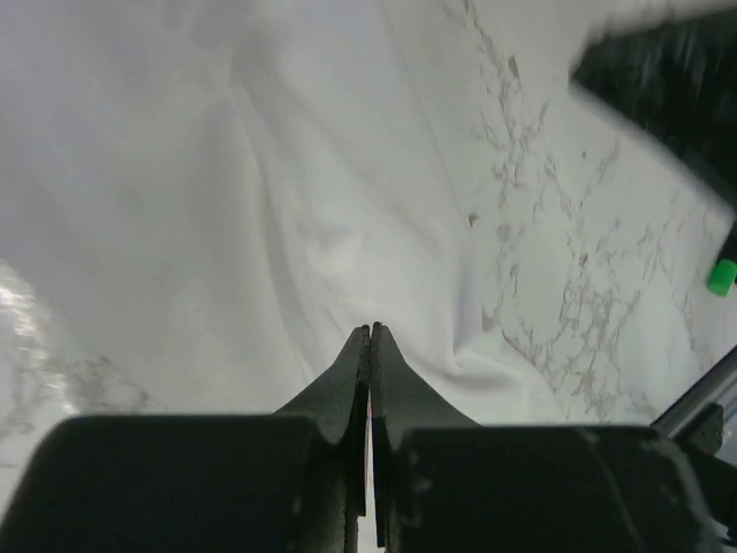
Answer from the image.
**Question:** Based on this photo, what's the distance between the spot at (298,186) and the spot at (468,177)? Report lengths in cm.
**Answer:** 11.3 centimeters

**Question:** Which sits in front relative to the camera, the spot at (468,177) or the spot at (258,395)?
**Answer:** the spot at (258,395)

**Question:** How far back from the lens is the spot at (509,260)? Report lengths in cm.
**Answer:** 31.9 centimeters

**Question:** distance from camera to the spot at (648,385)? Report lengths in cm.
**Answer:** 46.0 centimeters

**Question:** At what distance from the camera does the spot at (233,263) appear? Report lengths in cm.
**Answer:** 21.9 centimeters

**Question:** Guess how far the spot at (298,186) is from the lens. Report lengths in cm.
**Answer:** 22.9 centimeters

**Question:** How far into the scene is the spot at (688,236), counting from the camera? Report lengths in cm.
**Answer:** 44.2 centimeters

